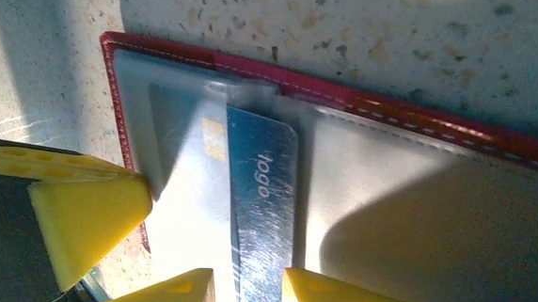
need to line up on the blue credit card at (x=263, y=143), how much each way Depth aside, aligning with the blue credit card at (x=263, y=143) needs a move of 0 cm to the right and 4 cm up.
How much more must the gripper move forward for its fingers to be level with the blue credit card at (x=263, y=143)? The forward offset of the blue credit card at (x=263, y=143) from the gripper's fingertips along the approach axis is 1 cm.
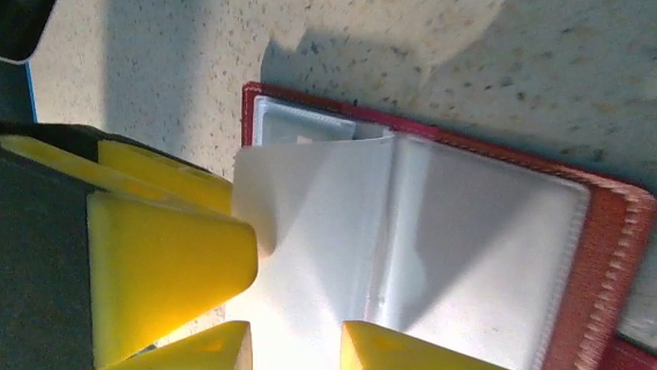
need to line up on the red cover at (x=614, y=237), how much each way Depth aside, aligning with the red cover at (x=614, y=237) needs a move of 8 cm to the right and 1 cm up.
How much more must the gripper move forward for its fingers to be level with the red cover at (x=614, y=237)? The forward offset of the red cover at (x=614, y=237) from the gripper's fingertips along the approach axis is 2 cm.
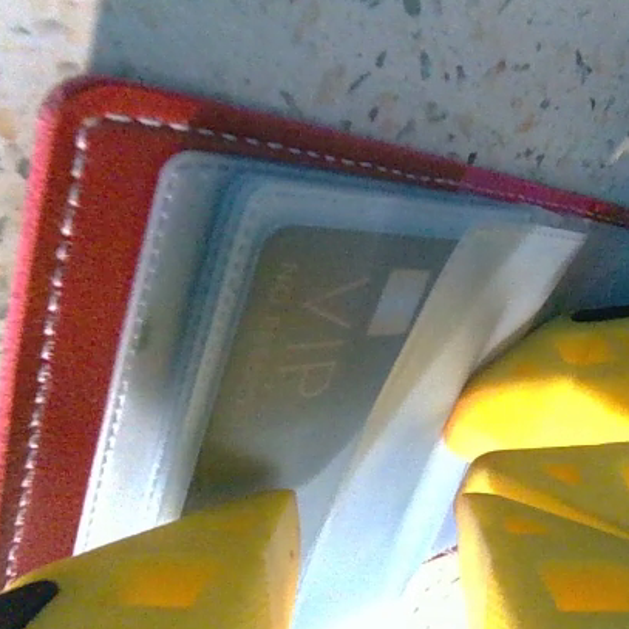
need to line up on the red card holder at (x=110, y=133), how much each way Depth aside, aligning with the red card holder needs a move of 3 cm to the left and 6 cm up.
